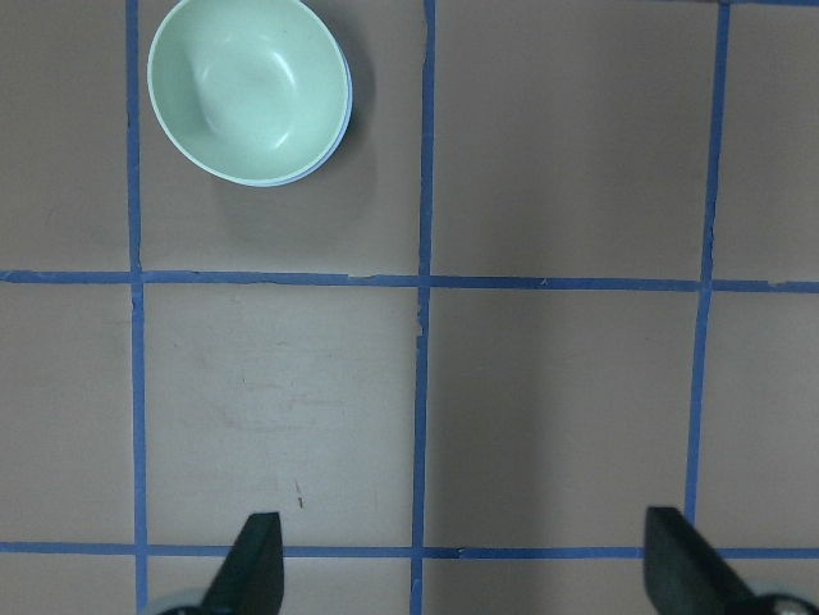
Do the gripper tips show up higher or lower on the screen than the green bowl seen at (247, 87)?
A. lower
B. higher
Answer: A
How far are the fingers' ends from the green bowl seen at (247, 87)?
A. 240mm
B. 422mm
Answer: B
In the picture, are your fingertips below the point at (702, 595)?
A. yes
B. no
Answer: B
